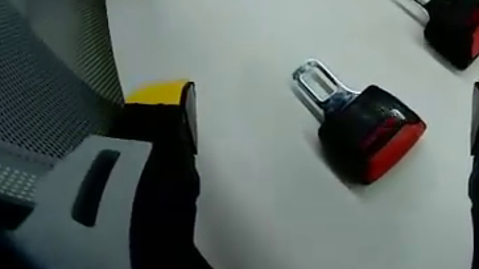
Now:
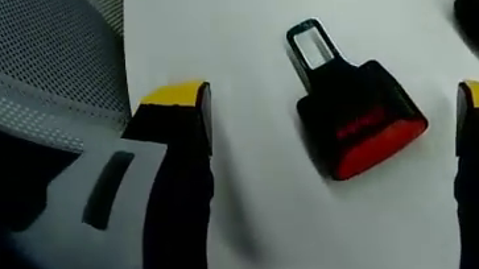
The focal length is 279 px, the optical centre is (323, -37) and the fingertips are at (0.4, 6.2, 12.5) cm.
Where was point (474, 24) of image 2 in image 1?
[443, 44]
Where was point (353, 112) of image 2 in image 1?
[370, 124]
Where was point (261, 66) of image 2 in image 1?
[273, 106]
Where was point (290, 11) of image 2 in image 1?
[286, 54]
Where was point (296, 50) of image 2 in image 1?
[304, 88]
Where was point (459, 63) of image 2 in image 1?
[436, 77]
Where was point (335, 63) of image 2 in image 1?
[340, 94]
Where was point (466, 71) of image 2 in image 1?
[443, 83]
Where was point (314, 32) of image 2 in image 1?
[316, 71]
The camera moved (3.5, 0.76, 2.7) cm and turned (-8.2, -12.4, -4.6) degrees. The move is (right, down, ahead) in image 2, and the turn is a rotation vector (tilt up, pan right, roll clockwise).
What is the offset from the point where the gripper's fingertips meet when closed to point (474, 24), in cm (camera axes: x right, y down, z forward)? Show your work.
In image 1: (443, 44)
Lens distortion: too large to triangulate
Estimated depth: about 14.2 cm
Right of the camera: about 8.7 cm
Down from the camera: about 3.5 cm
From the fingertips = (right, down, depth) - fingertips = (8.7, 3.5, 14.2) - (0.4, 6.2, 12.5) = (8.3, -2.7, 1.7) cm
If I closed now, would that point be between the fingertips? no
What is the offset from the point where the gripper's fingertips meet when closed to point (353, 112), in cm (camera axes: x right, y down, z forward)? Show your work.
In image 1: (370, 124)
Lens distortion: significant, but it mostly cancels in the depth
Corrected for the turn = (370, 124) rotated by (8.2, 12.4, 4.6) degrees = (418, 87)
Shift in x = 418 - 353 = 65 px
Pixels from centre = 418 - 323 = 95 px
Depth = (focal length * move right - pixels from centre * move ahead) / shift = (279 * 3.5 - 95 * 2.7) / 65 = (976.5 - 256.5) / 65 = 720 / 65 = 11.1 cm
Right of the camera: about 1.3 cm
Down from the camera: about 6.6 cm
From the fingertips = (right, down, depth) - fingertips = (1.3, 6.6, 11.1) - (0.4, 6.2, 12.5) = (0.9, 0.4, -1.4) cm
If I closed now, would that point be between the fingertips? yes
